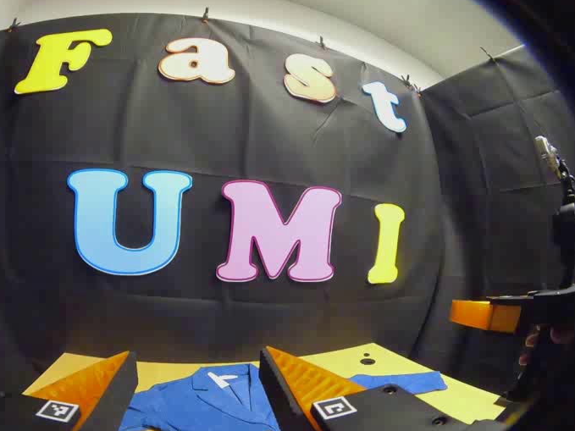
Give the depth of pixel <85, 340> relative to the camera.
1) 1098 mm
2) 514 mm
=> 2
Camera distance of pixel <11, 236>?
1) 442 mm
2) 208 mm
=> 1
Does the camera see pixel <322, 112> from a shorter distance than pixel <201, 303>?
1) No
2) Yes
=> 1
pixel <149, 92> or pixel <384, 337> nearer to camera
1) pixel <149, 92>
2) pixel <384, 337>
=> 1
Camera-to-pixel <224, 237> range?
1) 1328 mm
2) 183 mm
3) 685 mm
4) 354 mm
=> 3
